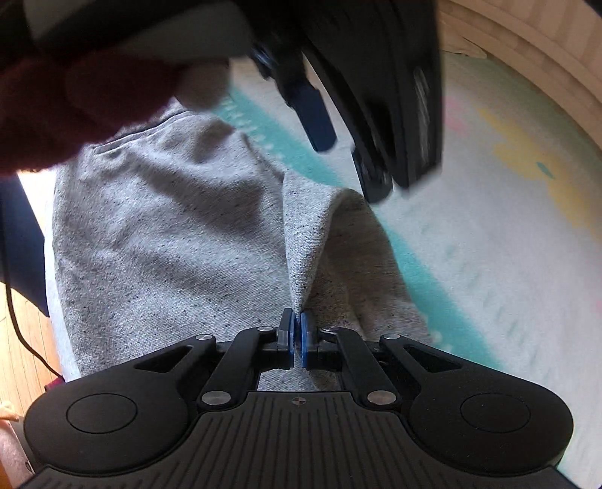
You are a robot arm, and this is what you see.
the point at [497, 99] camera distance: 14.6in
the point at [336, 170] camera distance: 9.5in
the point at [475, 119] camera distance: 11.7in
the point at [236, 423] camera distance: 2.0in
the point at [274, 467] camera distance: 1.5in
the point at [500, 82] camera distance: 17.5in
